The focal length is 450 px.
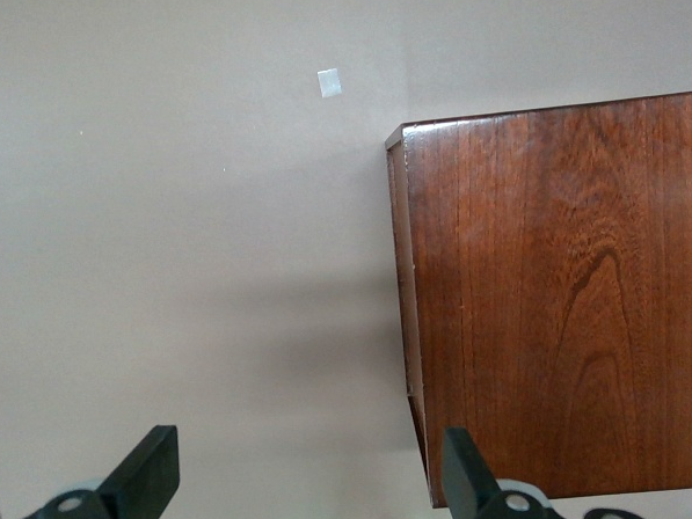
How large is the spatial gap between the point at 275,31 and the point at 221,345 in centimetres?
40.1

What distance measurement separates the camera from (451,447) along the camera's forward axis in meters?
0.136

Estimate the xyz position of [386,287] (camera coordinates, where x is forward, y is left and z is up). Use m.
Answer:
(0.586, -0.053, -0.037)

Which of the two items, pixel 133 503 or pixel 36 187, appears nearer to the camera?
pixel 133 503

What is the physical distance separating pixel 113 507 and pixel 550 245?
0.345m

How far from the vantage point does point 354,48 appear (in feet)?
1.747

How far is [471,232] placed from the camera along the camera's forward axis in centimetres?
36.2

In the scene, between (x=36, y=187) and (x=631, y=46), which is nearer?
(x=631, y=46)

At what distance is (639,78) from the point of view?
53.5cm

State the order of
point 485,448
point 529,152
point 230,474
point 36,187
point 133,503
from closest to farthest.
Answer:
point 133,503
point 529,152
point 485,448
point 36,187
point 230,474

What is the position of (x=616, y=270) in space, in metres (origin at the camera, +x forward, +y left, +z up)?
(0.366, -0.220, -0.009)

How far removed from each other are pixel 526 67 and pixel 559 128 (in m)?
0.232

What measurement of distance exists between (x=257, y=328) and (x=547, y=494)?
37.9 cm

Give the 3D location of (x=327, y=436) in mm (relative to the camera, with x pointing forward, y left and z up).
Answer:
(627, 26, -249)

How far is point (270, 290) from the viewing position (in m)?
0.588

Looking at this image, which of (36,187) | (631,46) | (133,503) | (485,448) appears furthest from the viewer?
(36,187)

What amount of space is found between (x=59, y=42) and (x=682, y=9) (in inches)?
28.62

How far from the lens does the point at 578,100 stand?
1.776ft

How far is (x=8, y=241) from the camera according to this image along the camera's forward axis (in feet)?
1.904

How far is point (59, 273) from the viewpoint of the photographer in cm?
58.8

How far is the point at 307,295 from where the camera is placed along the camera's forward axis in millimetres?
589

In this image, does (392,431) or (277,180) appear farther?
(392,431)

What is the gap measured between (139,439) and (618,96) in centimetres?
77.4
